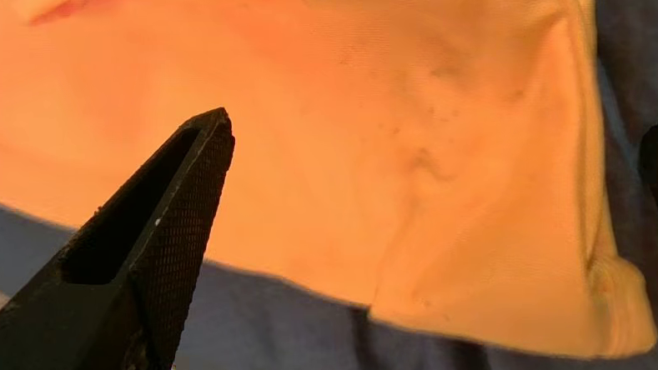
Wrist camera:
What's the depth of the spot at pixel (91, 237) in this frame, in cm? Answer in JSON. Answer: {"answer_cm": 9}
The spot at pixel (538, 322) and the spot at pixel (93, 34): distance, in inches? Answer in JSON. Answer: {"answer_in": 7}
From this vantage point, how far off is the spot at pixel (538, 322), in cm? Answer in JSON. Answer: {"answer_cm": 12}
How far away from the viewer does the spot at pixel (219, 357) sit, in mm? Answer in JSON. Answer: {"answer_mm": 265}
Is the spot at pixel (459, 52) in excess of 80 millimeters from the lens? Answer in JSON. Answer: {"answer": true}
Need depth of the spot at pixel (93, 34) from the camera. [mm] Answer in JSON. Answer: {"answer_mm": 213}
